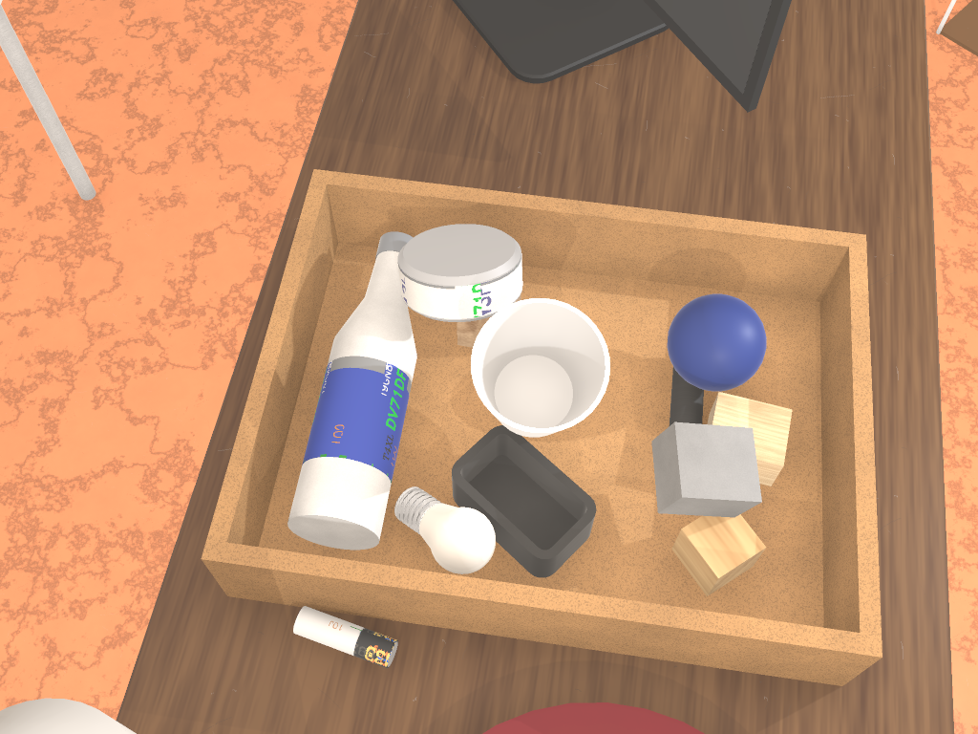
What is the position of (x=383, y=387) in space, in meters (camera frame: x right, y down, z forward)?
(-0.070, 0.014, 0.698)

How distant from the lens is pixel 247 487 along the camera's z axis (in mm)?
658

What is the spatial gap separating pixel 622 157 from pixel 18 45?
1.124 metres

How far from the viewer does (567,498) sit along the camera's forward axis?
0.696 m

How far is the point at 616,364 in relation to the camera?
30.39 inches

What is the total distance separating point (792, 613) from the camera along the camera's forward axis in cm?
68.2

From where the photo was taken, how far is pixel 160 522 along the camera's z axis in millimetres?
1588

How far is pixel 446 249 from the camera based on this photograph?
0.716 meters

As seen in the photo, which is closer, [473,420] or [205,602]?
[205,602]

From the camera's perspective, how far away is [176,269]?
181.3cm

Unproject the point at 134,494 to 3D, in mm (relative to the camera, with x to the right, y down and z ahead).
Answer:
(-546, 196, 1610)

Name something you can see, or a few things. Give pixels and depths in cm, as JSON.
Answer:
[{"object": "block", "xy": [706, 470], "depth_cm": 64.0}, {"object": "bottle", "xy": [359, 416], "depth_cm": 68.3}]

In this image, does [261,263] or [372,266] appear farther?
[261,263]

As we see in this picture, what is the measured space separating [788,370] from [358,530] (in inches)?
13.26

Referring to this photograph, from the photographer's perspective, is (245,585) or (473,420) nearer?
(245,585)

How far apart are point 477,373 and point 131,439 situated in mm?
1169

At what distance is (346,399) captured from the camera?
68.9 cm

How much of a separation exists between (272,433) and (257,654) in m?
0.143
